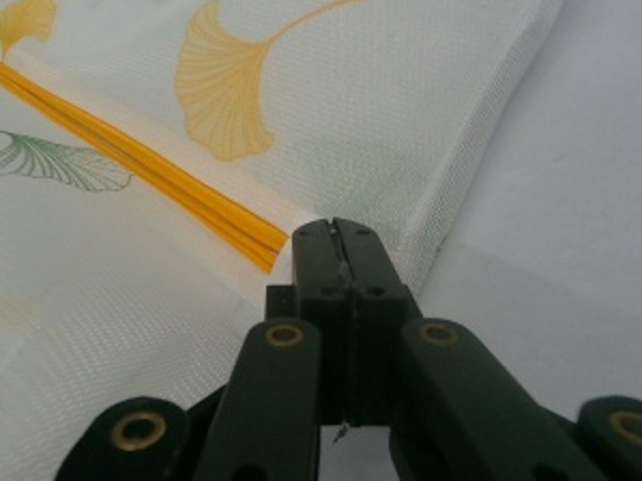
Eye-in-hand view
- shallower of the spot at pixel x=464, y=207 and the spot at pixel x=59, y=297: The spot at pixel x=464, y=207.
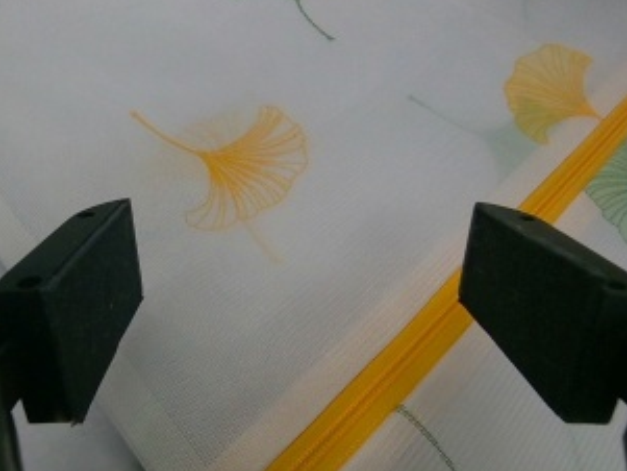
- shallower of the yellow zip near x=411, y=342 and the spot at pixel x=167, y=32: The yellow zip near x=411, y=342.
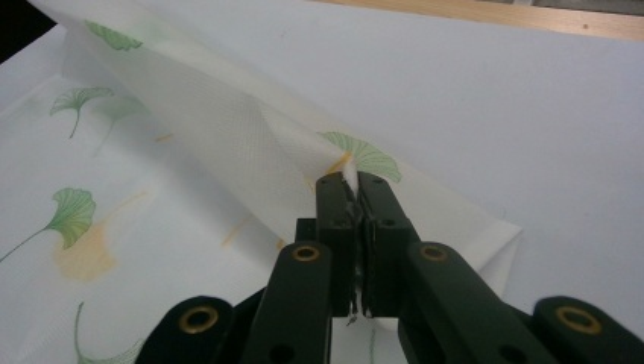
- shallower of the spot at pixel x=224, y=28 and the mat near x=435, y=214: The mat near x=435, y=214.
